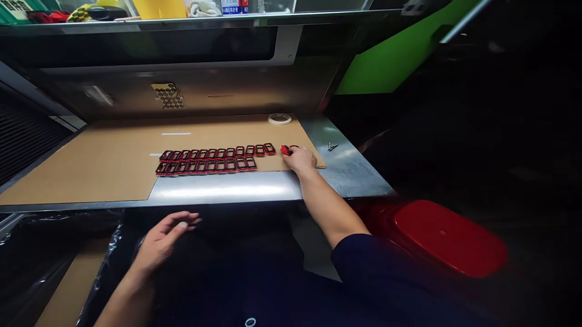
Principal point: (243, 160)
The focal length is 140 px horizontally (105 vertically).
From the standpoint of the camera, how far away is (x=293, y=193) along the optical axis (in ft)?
1.373

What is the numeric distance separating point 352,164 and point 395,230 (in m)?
0.442

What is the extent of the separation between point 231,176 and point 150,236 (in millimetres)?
262

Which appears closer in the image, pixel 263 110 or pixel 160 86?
pixel 160 86

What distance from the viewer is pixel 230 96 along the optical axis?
0.636 metres

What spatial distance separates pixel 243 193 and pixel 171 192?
0.216 meters

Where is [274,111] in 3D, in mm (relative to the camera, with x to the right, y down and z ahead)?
(148, -315, 691)

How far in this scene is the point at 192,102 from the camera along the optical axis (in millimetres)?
643

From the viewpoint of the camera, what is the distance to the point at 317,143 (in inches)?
22.01

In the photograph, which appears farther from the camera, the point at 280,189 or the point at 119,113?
the point at 119,113

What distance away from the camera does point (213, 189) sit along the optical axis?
1.410ft

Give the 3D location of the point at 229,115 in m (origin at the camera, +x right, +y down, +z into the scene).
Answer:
(-0.069, -0.296, 0.716)

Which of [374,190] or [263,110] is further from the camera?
[263,110]

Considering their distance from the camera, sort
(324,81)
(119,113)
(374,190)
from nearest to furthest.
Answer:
(374,190) < (324,81) < (119,113)

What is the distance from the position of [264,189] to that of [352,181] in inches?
10.63

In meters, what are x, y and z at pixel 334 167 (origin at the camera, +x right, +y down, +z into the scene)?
(0.303, 0.032, 0.478)

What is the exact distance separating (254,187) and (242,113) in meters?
0.486

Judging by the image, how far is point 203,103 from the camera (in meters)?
0.646

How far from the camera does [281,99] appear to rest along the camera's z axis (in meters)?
0.646

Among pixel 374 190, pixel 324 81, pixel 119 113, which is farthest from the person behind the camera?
pixel 119 113

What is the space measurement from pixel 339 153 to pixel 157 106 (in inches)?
31.85

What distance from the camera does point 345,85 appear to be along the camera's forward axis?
0.563m

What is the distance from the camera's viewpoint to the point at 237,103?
65.5 centimetres
